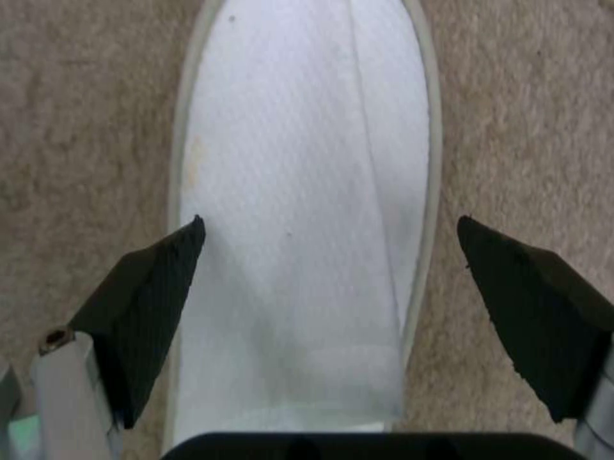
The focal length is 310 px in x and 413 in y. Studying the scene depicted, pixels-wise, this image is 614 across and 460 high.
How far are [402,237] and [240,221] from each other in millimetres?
77

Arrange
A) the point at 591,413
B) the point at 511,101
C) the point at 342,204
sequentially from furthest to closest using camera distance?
the point at 511,101
the point at 342,204
the point at 591,413

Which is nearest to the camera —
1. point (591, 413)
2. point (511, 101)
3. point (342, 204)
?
point (591, 413)

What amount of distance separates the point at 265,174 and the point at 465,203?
0.101m

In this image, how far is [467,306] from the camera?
15.7 cm

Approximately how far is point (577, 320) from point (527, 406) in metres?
0.110

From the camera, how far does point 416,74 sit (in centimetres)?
14.4

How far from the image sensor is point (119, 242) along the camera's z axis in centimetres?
14.5

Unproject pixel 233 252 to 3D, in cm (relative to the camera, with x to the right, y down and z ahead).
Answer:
(-3.3, 0.7, 13.8)

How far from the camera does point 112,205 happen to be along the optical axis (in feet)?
0.477

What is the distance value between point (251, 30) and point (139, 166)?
0.071m

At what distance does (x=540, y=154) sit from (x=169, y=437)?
21.6 centimetres

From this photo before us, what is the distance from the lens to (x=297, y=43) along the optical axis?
137 mm

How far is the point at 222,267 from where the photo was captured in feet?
0.456

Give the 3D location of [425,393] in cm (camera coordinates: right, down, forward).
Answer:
(5.9, 6.2, 15.6)

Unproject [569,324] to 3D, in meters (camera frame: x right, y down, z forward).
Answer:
(0.063, 0.017, 0.074)

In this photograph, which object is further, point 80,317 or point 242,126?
point 242,126

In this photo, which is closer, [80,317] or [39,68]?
[80,317]

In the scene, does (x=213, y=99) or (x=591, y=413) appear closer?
(x=591, y=413)

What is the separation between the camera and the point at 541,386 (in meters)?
0.082

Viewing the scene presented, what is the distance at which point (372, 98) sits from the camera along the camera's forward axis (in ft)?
0.473

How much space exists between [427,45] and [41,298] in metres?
0.204

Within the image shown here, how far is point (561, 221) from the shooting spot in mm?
157
